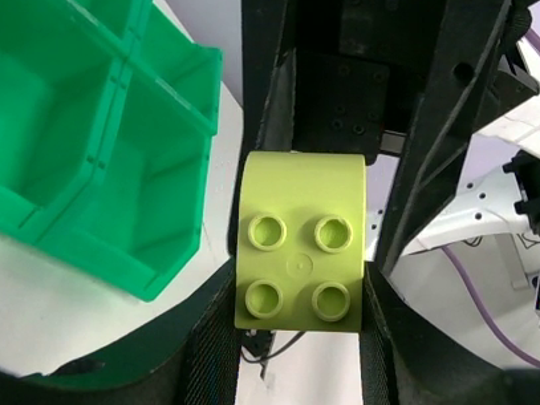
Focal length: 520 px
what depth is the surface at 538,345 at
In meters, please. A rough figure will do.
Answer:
1.08 m.
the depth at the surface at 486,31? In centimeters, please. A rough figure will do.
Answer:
17 cm.
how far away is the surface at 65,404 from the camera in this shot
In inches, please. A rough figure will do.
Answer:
2 in.
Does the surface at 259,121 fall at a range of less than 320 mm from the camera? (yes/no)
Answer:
Yes.
